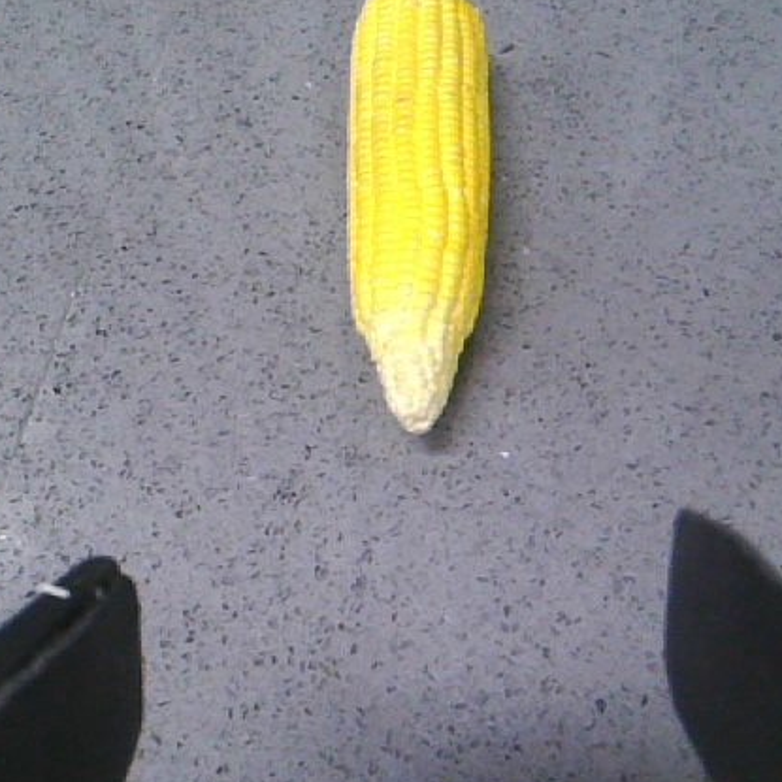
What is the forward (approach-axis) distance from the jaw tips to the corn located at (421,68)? 232 millimetres
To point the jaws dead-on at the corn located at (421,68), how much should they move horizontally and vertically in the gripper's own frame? 5 millimetres to the right / 54 millimetres up
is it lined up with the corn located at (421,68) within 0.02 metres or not No
